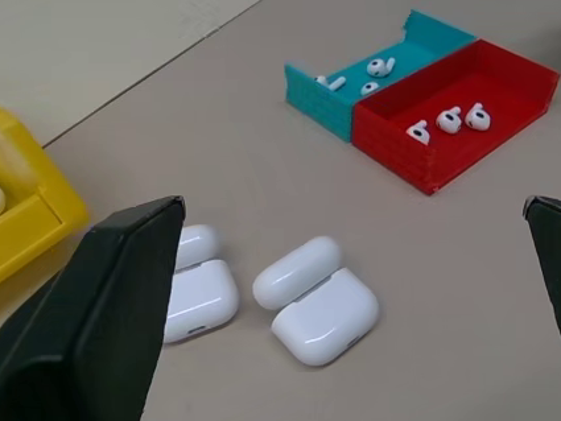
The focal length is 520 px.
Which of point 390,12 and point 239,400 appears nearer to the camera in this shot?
point 239,400

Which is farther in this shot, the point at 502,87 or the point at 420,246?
the point at 502,87

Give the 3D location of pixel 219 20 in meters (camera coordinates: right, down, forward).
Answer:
(-0.056, -0.178, 0.486)

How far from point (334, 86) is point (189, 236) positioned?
0.604 ft

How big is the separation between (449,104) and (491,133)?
0.04m

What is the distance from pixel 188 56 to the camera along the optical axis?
1.451ft

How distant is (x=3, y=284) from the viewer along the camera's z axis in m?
0.28

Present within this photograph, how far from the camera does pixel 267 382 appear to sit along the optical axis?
0.775ft

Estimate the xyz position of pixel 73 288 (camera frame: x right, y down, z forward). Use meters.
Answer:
(-0.026, 0.010, 0.068)

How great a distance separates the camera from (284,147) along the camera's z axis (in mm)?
350

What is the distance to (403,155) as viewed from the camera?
1.042 feet

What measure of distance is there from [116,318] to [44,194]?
0.22 meters

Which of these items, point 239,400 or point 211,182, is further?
point 211,182

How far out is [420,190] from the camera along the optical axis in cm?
31.5

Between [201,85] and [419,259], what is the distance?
22.6 centimetres

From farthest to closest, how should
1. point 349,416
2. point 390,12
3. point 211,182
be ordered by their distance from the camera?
point 390,12
point 211,182
point 349,416

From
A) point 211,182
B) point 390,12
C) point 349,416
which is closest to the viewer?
point 349,416

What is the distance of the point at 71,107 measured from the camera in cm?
39.3

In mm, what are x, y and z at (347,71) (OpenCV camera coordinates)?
(54, -111, 411)

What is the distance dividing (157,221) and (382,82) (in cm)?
34.5

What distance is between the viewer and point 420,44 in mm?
438

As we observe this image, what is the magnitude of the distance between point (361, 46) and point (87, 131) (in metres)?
0.23

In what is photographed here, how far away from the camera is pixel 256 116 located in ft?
1.23
